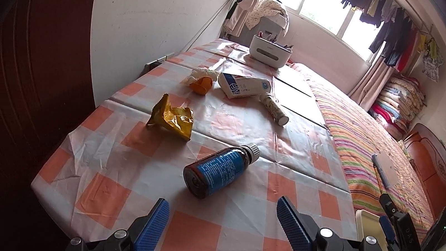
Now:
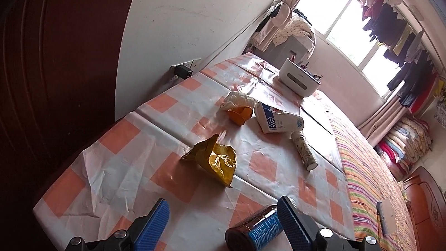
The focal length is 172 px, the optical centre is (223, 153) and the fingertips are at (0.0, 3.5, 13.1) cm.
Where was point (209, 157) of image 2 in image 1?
[164, 115]
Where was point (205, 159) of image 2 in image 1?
[160, 117]
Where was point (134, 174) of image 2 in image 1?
[108, 142]
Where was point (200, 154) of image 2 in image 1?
[157, 116]
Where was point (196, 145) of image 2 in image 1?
[153, 109]
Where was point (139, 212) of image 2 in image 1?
[110, 168]
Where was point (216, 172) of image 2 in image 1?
[172, 127]
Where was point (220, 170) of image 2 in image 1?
[177, 125]
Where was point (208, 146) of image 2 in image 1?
[161, 107]
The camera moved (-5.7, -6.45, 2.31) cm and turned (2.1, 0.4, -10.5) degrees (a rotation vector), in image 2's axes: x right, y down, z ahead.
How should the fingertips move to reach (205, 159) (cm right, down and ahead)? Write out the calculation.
In image 1: (160, 117)
Lens distortion: too large to triangulate
Depth ≈ 20.1 cm
Right of the camera = (x - centre x) · depth / focal length = (205 - 223) · 20.1 / 172 = -2.1 cm
Down from the camera = (y - centre y) · depth / focal length = (159 - 153) · 20.1 / 172 = 0.7 cm
Offset = (right, down, depth) - fingertips = (-2.1, 0.7, 20.1) - (0.0, 3.5, 13.1) = (-2.1, -2.8, 7.0) cm
Between the fingers? no
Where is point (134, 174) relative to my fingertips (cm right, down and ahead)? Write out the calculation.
In image 1: (108, 142)
Lens distortion: too large to triangulate
Depth ≈ 18.5 cm
Right of the camera ≈ -10.6 cm
Down from the camera ≈ 2.5 cm
Offset = (right, down, depth) - fingertips = (-10.6, 2.5, 18.5) - (0.0, 3.5, 13.1) = (-10.6, -1.0, 5.4) cm
Between the fingers? no
